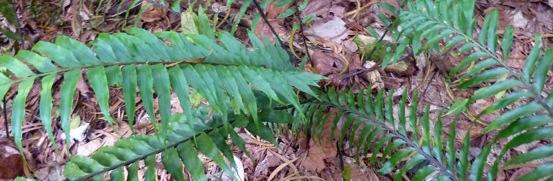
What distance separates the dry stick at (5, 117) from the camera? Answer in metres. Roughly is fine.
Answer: 0.56 m
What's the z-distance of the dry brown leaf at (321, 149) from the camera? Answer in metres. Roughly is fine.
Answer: 0.58 m
